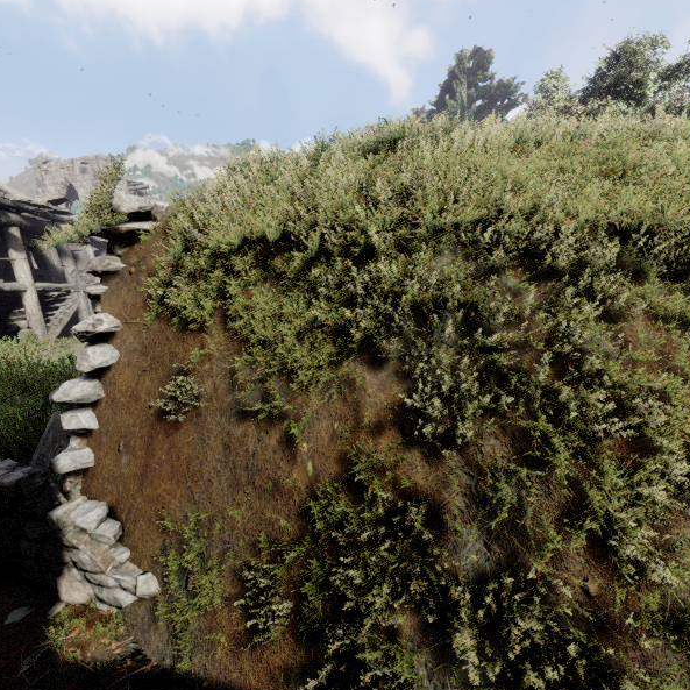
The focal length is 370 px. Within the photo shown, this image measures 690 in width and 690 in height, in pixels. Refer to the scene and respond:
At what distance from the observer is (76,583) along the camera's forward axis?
8.98 ft

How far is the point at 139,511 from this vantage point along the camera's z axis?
2.76m

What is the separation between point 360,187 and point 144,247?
1.84 meters

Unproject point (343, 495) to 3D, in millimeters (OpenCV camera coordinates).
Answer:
(-6, 809, 2010)

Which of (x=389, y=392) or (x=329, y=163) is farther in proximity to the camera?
(x=329, y=163)

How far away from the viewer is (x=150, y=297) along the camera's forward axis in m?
2.99

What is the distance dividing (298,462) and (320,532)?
1.36 feet

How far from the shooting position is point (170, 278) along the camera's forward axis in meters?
2.92

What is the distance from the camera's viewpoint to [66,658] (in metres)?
2.36

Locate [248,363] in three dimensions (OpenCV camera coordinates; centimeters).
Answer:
(-64, 12, 249)

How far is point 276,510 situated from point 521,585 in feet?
4.29

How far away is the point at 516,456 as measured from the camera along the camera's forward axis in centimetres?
173

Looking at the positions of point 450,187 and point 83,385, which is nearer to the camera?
point 450,187

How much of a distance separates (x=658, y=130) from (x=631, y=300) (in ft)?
5.48

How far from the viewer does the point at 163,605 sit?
235 cm

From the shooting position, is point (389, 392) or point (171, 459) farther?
point (171, 459)

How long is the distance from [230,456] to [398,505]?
45.2 inches

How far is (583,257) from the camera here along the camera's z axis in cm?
209

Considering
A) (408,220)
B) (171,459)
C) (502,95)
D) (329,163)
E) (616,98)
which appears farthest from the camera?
(502,95)

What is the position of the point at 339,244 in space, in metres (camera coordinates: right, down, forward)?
(-0.04, -0.64, 2.38)

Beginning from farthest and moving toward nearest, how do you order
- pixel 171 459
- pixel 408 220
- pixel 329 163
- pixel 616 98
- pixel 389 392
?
pixel 616 98, pixel 329 163, pixel 171 459, pixel 408 220, pixel 389 392

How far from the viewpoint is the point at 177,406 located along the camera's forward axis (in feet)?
9.01

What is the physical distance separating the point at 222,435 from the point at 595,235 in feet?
8.44
